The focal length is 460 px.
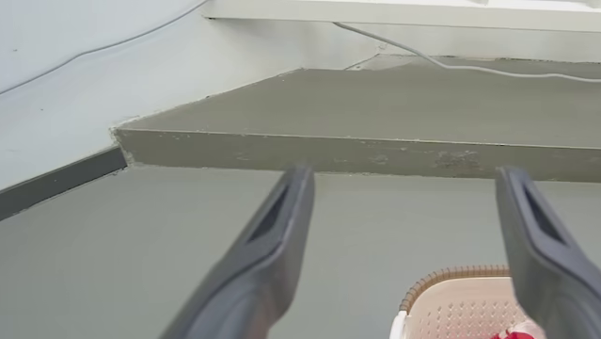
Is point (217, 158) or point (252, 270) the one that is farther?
point (217, 158)

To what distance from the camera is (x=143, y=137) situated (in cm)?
84.4

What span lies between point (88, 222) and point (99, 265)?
0.322 ft

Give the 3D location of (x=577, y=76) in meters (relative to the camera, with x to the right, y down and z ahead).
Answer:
(0.576, -0.195, 0.864)

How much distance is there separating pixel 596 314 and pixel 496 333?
1.620 feet

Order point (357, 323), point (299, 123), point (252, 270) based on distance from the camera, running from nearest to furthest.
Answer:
point (252, 270)
point (357, 323)
point (299, 123)

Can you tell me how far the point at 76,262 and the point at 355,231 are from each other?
0.402m

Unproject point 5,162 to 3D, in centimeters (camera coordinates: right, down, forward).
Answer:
(-44.5, -1.2, 77.6)

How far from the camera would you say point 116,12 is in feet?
2.422

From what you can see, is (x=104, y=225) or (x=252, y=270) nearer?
(x=252, y=270)

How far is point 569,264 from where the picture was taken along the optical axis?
68 millimetres

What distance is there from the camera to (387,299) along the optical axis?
59.9 centimetres

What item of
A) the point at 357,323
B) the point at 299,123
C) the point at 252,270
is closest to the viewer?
the point at 252,270

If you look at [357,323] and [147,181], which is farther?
[147,181]

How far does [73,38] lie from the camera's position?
2.389 ft

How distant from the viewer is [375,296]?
1.990 ft

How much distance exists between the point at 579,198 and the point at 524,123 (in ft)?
0.521

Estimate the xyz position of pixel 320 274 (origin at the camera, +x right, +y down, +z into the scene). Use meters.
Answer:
(0.029, 0.145, 0.644)

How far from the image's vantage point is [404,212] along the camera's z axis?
716 mm

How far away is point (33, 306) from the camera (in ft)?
2.185

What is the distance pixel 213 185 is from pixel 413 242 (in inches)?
14.02

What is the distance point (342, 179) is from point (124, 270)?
35.3 cm

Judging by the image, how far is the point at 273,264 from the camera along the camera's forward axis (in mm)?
84
